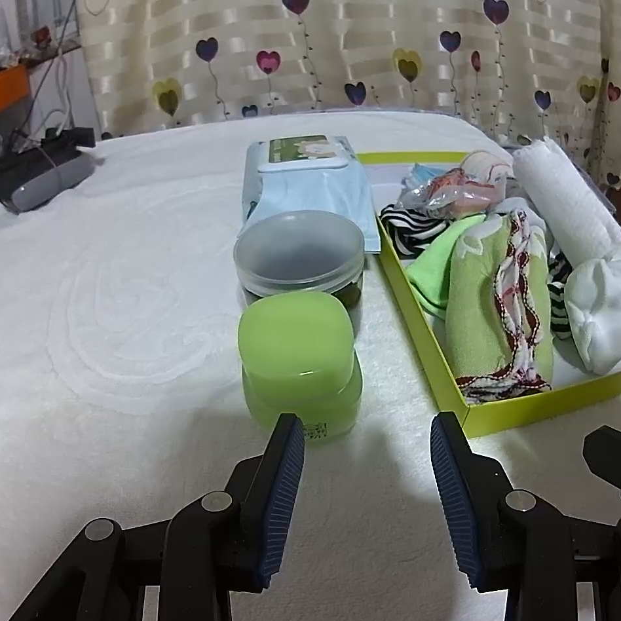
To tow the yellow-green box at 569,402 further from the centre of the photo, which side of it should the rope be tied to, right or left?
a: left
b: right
b: right

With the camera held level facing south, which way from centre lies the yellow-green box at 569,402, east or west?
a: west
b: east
a: west

